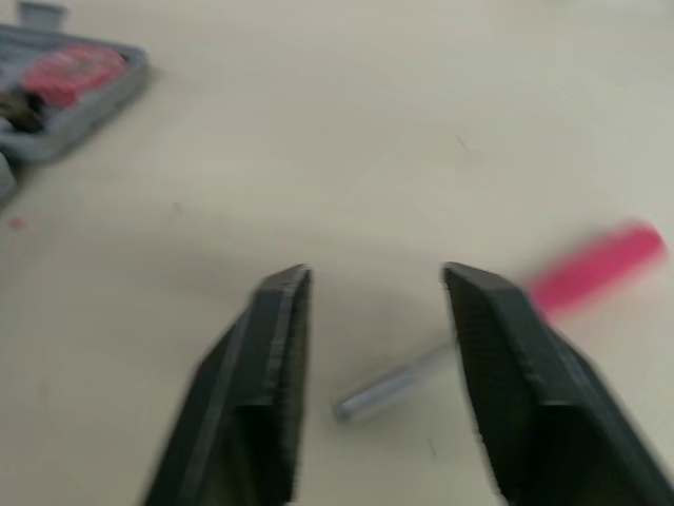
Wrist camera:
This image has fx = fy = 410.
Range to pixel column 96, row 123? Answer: 25.3 cm
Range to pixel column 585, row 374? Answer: 6.3 cm
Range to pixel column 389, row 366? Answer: 13.5 cm
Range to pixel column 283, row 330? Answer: 6.7 cm
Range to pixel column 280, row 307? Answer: 7.2 cm
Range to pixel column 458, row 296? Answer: 8.9 cm
